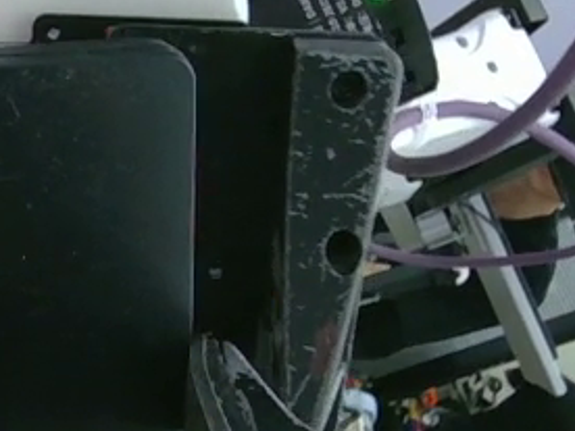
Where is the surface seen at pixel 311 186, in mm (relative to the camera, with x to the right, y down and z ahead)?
(4, -6, 186)

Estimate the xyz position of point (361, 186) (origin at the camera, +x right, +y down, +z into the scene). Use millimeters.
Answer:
(14, -6, 189)

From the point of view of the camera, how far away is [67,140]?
12.9 cm

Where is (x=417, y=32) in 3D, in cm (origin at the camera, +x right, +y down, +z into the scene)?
(3.6, -5.3, 28.0)

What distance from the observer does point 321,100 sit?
0.187 m

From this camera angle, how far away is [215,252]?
0.605ft

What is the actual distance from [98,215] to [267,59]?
64mm

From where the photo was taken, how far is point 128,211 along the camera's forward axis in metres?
0.136

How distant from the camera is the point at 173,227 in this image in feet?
0.456

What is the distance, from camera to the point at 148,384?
148 mm

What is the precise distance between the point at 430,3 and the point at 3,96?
0.753m

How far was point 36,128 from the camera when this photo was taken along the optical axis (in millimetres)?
127

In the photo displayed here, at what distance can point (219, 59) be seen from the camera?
7.20 inches

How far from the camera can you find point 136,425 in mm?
150

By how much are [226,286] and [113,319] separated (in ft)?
0.151
